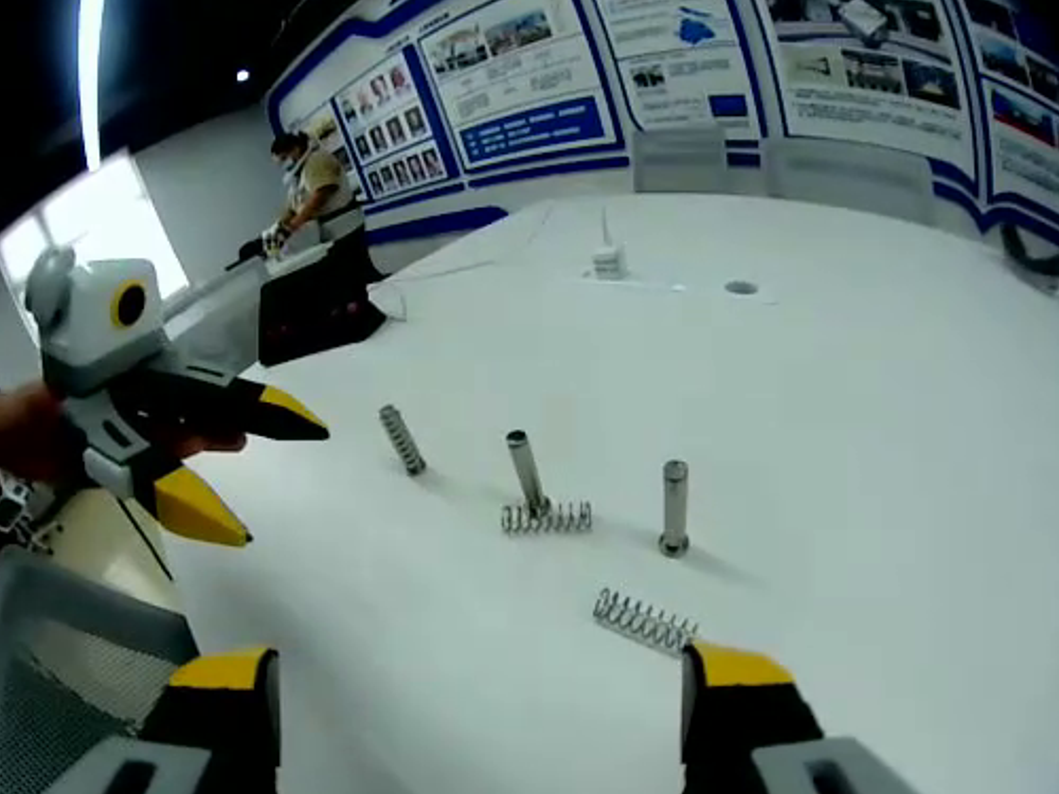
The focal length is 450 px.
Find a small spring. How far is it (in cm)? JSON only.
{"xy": [570, 517], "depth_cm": 25.6}
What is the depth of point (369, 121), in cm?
271.7
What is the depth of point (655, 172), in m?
1.59
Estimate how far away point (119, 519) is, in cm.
212.4
